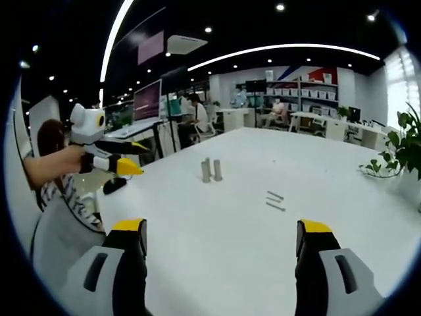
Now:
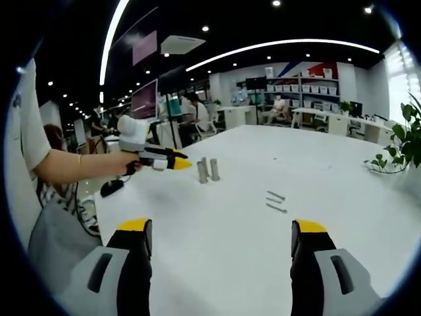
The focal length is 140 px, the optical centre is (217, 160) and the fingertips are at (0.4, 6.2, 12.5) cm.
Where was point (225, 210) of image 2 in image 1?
[227, 208]
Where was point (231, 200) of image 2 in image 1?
[233, 199]
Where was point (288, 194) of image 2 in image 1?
[286, 195]
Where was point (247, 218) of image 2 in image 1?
[249, 216]
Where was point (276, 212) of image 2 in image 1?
[275, 210]
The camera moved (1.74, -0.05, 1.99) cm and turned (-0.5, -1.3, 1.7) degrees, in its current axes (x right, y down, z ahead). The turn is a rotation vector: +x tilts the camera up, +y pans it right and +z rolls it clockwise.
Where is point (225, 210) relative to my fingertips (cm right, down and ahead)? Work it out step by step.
In image 1: (227, 208)
Lens distortion: small
Without the rotation = (227, 208) rotated by (0.5, 1.3, -1.7) degrees = (232, 206)
Shift in x = 232 - 225 = 7 px, too small to triangulate
Depth ~ 29.4 cm
Right of the camera ~ 1.7 cm
Down from the camera ~ 10.9 cm
From the fingertips = (right, down, depth) - fingertips = (1.7, 10.9, 29.4) - (0.4, 6.2, 12.5) = (1.3, 4.7, 16.9) cm
Would the fingertips close on that exact spot? no
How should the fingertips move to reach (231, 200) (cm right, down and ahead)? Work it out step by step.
In image 1: (233, 199)
Lens distortion: small
Without the rotation = (233, 199) rotated by (0.5, 1.3, -1.7) degrees = (237, 197)
Shift in x = 237 - 231 = 6 px, too small to triangulate
Depth ~ 32.2 cm
Right of the camera ~ 3.4 cm
Down from the camera ~ 9.5 cm
From the fingertips = (right, down, depth) - fingertips = (3.4, 9.5, 32.2) - (0.4, 6.2, 12.5) = (3.0, 3.3, 19.7) cm
Would the fingertips close on that exact spot? no
